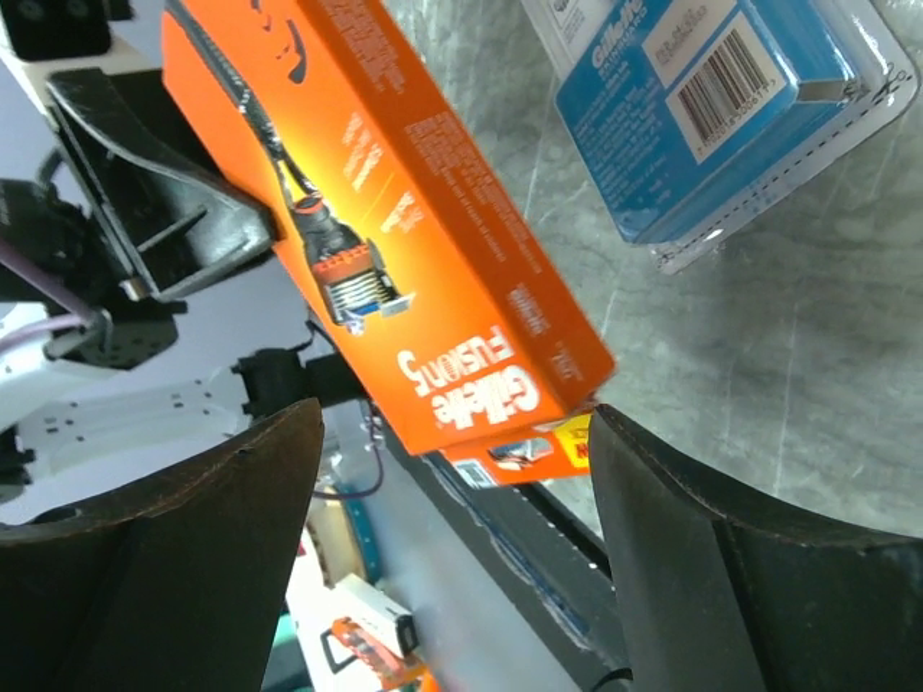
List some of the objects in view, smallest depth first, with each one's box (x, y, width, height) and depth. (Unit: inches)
1. blue Gillette blister pack: [557, 0, 304, 244], 6.9 in
2. white box: [332, 574, 86, 83], 29.9 in

